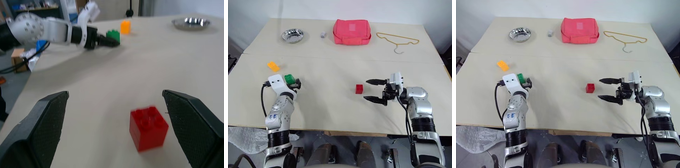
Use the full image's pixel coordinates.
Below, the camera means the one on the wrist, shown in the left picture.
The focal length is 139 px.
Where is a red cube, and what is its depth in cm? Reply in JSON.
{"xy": [148, 127], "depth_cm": 14.1}
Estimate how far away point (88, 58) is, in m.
0.369
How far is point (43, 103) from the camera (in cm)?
7.3
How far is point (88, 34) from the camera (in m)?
0.371
